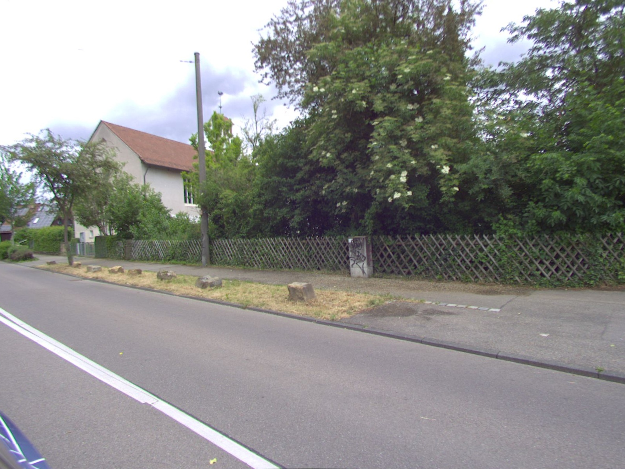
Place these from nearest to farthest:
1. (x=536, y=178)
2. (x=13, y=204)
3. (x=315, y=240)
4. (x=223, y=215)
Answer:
(x=536, y=178) < (x=315, y=240) < (x=223, y=215) < (x=13, y=204)

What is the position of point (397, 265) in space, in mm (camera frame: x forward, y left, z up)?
(10855, -2352, -857)

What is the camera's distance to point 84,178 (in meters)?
19.6

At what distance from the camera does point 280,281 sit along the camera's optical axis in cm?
1166

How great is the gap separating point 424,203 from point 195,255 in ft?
38.6

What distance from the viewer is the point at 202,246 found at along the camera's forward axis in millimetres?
16718

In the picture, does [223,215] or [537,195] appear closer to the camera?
[537,195]

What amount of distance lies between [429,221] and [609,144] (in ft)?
14.1

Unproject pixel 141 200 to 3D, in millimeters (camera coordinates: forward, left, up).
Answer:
(24453, 10680, 2065)

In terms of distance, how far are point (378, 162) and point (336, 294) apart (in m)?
4.11

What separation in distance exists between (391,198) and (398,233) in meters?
2.31

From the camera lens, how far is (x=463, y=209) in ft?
32.8

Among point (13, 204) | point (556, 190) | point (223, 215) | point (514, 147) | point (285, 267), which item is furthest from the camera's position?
point (13, 204)

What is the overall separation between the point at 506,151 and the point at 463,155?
1.02 m

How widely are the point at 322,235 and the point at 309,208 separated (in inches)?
40.4

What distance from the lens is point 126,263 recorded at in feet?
72.8

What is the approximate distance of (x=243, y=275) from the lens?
44.9 feet

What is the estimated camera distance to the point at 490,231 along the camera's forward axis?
34.2 ft

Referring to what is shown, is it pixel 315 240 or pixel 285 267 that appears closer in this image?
pixel 285 267

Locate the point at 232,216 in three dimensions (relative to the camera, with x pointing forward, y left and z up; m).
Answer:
(16.22, 3.32, 0.72)

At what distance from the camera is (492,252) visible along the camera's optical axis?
9.33 m

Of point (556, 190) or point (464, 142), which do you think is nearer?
point (556, 190)

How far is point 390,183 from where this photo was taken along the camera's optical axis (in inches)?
405
